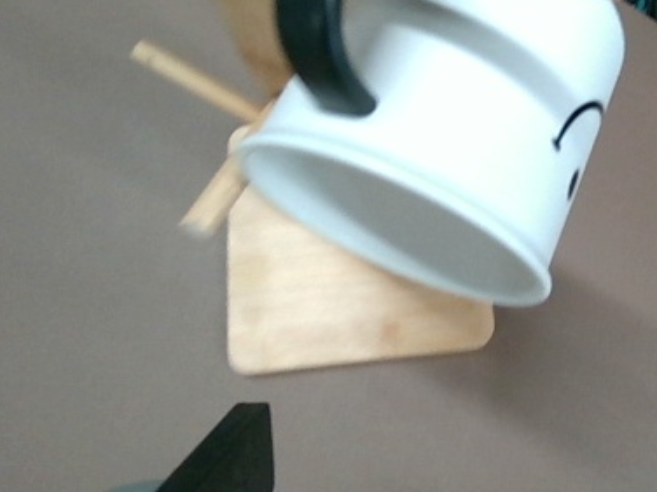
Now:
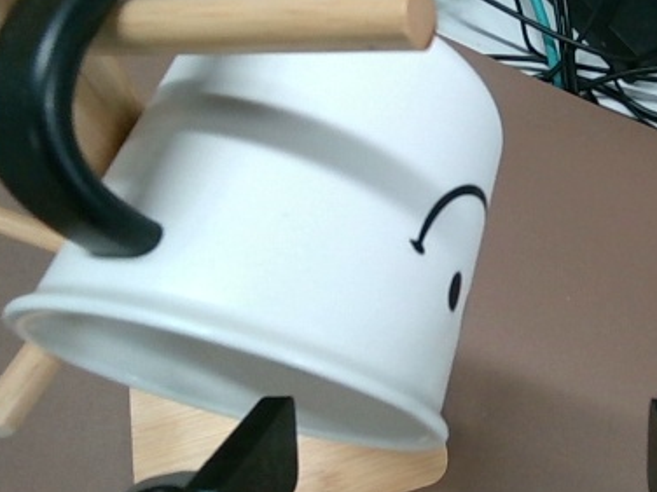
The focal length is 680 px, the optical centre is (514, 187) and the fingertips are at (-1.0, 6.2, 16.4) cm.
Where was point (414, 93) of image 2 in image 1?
[570, 21]
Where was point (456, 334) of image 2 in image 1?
[565, 218]
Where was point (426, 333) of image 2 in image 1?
[549, 212]
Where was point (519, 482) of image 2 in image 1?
[551, 360]
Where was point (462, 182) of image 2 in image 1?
[592, 98]
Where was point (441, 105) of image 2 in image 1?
[587, 34]
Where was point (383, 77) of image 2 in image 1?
[547, 5]
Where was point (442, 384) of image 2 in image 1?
[551, 254]
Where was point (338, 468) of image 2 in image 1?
[398, 321]
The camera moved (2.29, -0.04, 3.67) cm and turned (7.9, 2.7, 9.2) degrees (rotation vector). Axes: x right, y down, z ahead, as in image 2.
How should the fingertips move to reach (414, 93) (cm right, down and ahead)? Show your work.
In image 1: (570, 21)
Lens distortion: small
Without the rotation = (570, 21) rotated by (-7.9, -2.7, -9.2) degrees = (518, 114)
Parallax in x = 518 − 414 = 104 px
Pixels from centre = 518 − 514 = 4 px
Depth = (focal length × move right − pixels from centre × move ahead) ÷ parallax = (680 × 2.29 − 4 × 3.67) ÷ 104 = (1557.2 − 14.68) ÷ 104 = 1542.52 ÷ 104 = 14.8 cm
Right of the camera = (x − centre x) × depth ÷ focal length = (414 − 514) × 14.8 ÷ 680 = -2.2 cm
Down from the camera = (y − centre y) × depth ÷ focal length = (93 − 187) × 14.8 ÷ 680 = -2.0 cm
From the fingertips = (right, down, depth) − fingertips = (-2.2, -2.0, 14.8) − (-1.0, 6.2, 16.4) = (-1.2, -8.2, -1.6) cm
Between the fingers? no
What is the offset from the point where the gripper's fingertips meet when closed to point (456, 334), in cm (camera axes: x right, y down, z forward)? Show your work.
In image 1: (565, 218)
Lens distortion: small
Without the rotation = (565, 218) rotated by (-7.9, -2.7, -9.2) degrees = (545, 306)
Parallax in x = 545 − 456 = 89 px
Pixels from centre = 545 − 514 = 31 px
Depth = (focal length × move right − pixels from centre × move ahead) ÷ parallax = (680 × 2.29 − 31 × 3.67) ÷ 89 = (1557.2 − 113.77) ÷ 89 = 1443.43 ÷ 89 = 16.2 cm
Right of the camera = (x − centre x) × depth ÷ focal length = (456 − 514) × 16.2 ÷ 680 = -1.4 cm
Down from the camera = (y − centre y) × depth ÷ focal length = (334 − 187) × 16.2 ÷ 680 = 3.5 cm
From the fingertips = (right, down, depth) − fingertips = (-1.4, 3.5, 16.2) − (-1.0, 6.2, 16.4) = (-0.4, -2.7, -0.2) cm
Between the fingers? no
